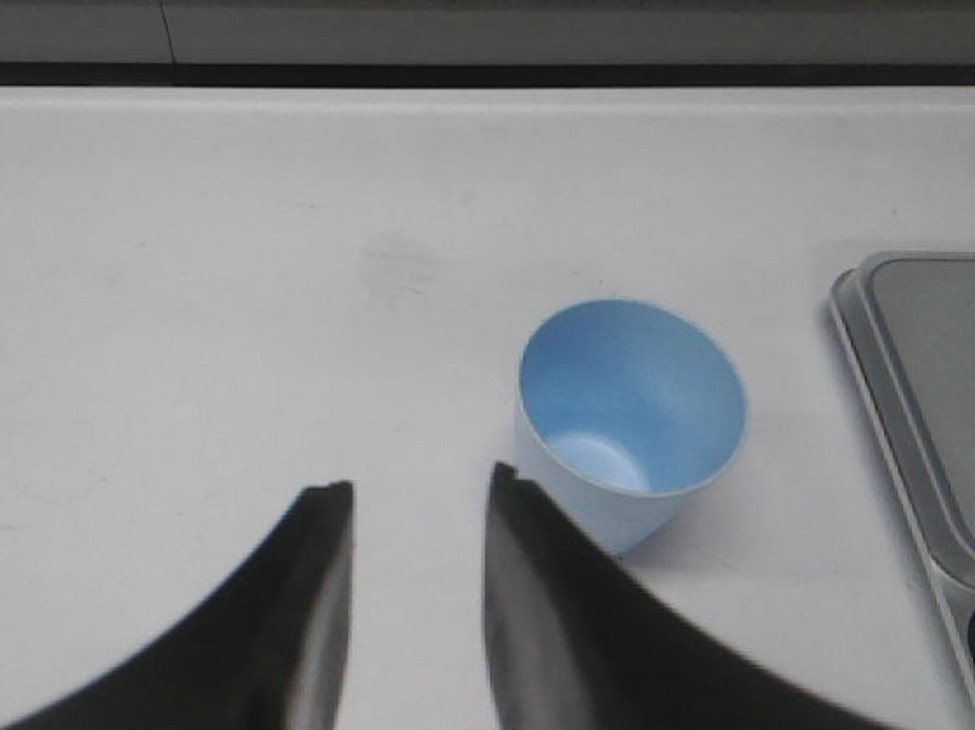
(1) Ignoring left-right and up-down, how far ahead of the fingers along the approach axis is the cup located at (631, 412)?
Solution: About 21.2 cm, forward only.
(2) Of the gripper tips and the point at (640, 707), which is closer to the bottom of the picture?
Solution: The point at (640, 707) is closer to the bottom edge than the gripper tips.
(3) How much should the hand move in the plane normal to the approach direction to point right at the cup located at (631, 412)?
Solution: Go 8.8 cm right and 7.3 cm down.
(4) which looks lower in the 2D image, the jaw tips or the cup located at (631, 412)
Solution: The jaw tips are lower in the 2D image.
